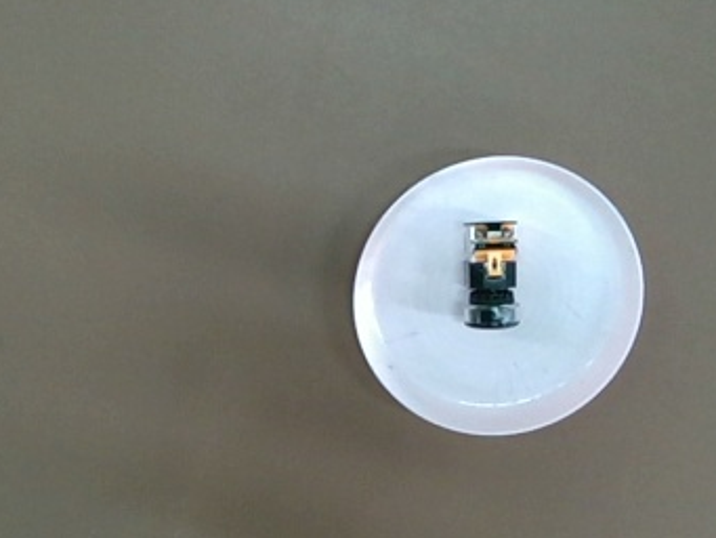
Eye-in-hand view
<question>please estimate depth for the plate at pixel 576,370</question>
<answer>54.8 centimeters.</answer>
<question>How much distance separates the camera from pixel 145,156?</question>
<answer>52.6 centimeters.</answer>
<question>I'd like the distance from the camera to pixel 66,106.</question>
<answer>51.9 centimeters.</answer>
